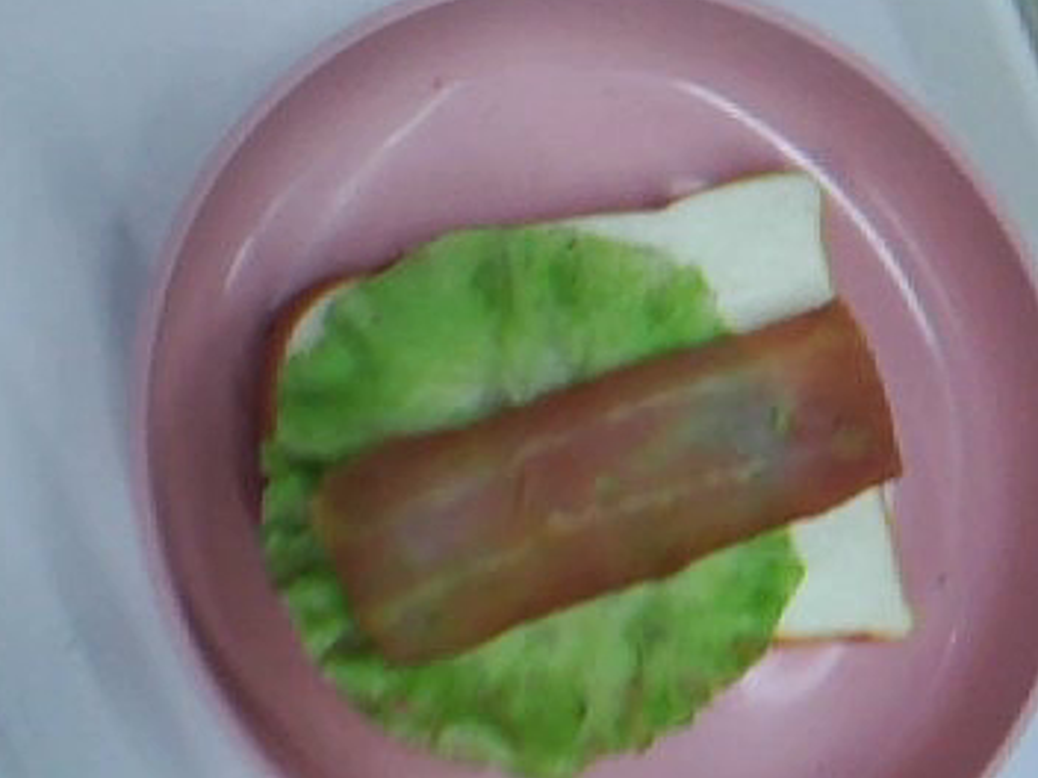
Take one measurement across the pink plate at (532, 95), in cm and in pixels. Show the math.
Physical span ≈ 19.7 cm
Edges: (215, 680), (1004, 230)
Span in the image = sqrt((1004 - 215)^2 + (680 - 230)^2) = 908 px
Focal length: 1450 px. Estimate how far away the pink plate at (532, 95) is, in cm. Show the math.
Distance = focal length * physical span / span in the image = 1450 * 19.7 / 908 = 31.5 cm
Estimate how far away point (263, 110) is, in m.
0.28
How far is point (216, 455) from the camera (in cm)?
29.7
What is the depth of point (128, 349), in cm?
30.6
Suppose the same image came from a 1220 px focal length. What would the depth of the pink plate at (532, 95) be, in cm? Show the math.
Distance = focal length * physical span / span in the image = 1220 * 19.7 / 908 = 26.5 cm
